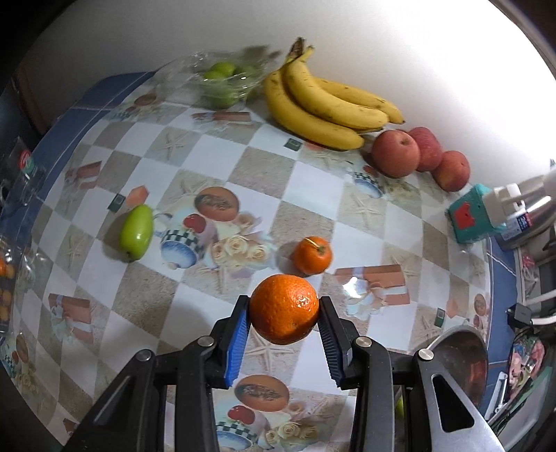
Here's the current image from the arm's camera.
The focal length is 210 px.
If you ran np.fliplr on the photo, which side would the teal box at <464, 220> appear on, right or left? left
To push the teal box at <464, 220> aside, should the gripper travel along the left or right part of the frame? right
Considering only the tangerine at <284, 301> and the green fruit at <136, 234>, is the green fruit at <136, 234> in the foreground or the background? the background
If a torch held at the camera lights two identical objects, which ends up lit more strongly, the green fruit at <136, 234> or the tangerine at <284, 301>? the tangerine
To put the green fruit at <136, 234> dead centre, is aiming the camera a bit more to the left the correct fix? yes
